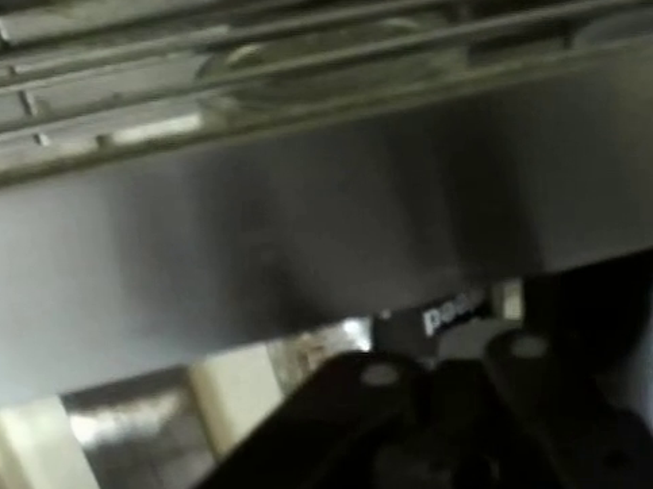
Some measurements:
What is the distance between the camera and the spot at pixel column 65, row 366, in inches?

4.4

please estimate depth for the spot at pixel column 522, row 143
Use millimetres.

105

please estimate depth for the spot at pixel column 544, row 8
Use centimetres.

15.2

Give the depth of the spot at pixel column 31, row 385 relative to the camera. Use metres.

0.113

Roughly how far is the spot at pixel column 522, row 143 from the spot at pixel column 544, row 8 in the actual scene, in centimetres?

5.5

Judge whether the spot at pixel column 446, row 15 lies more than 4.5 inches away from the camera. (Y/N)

Y

